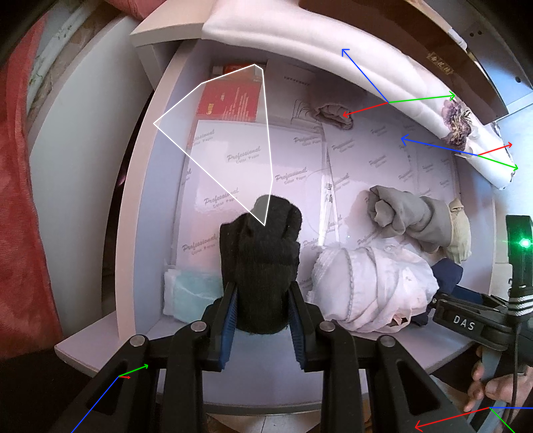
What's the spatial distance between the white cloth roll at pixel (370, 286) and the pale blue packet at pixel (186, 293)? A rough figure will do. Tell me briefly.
Around 17cm.
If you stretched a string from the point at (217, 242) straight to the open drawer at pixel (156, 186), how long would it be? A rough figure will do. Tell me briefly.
Just about 9cm.
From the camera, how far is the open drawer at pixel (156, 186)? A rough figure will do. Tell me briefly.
Estimated at 18cm.
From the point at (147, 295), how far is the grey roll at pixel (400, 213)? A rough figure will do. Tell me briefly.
It comes to 25cm.
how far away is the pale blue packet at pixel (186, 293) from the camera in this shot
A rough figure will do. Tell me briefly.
The pale blue packet at pixel (186, 293) sits about 21cm away.
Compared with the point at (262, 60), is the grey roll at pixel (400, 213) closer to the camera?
Yes.
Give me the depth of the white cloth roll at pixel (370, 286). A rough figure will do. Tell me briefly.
Somewhere near 18cm.
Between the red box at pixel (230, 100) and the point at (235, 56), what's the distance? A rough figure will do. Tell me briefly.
~7cm
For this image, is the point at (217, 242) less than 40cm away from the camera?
Yes.
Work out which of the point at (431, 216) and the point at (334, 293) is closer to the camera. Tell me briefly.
The point at (334, 293) is closest.
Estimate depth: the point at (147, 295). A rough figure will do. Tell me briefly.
It's 18cm away.
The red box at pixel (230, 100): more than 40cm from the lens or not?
No.
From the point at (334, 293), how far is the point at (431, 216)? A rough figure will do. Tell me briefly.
17cm or so.
